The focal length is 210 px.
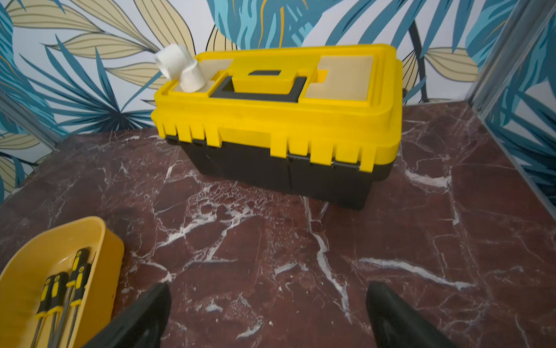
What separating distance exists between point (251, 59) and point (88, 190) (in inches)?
19.11

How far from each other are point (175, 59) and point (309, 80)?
6.90 inches

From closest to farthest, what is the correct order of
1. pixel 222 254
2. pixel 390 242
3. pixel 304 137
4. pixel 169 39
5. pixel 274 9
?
pixel 304 137 < pixel 390 242 < pixel 222 254 < pixel 274 9 < pixel 169 39

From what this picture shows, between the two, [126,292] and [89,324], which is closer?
[89,324]

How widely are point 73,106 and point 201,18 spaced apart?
1.568 feet

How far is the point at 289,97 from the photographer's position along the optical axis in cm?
25.4

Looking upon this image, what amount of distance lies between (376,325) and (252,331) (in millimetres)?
232

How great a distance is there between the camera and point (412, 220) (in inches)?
12.82

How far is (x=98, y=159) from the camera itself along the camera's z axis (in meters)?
0.54

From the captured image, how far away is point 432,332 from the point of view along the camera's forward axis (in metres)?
0.07

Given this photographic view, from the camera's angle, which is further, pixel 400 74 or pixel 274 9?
pixel 274 9

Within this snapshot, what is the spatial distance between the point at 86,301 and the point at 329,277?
322 mm

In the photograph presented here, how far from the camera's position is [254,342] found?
261 millimetres

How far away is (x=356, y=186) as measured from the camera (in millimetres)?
290

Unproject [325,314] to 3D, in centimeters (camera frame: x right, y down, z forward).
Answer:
(5.9, 16.7, 26.9)

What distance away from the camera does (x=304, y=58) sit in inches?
11.85

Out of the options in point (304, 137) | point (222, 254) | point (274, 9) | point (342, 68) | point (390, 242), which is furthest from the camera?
point (274, 9)

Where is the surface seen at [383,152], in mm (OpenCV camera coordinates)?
(108, -20, 219)

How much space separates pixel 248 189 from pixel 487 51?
52.5 cm

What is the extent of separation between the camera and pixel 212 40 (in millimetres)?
429

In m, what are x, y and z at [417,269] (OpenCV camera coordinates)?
(0.185, 0.118, 0.286)

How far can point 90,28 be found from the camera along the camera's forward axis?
420mm

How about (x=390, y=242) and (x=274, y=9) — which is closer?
(x=390, y=242)
